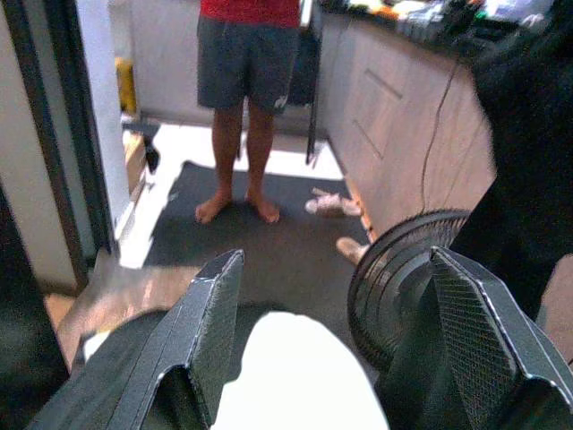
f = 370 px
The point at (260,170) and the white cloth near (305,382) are forty-four inches apart.
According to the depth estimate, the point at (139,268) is forty-three inches from the camera.
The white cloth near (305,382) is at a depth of thirteen inches.
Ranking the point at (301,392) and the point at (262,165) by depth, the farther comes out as the point at (262,165).
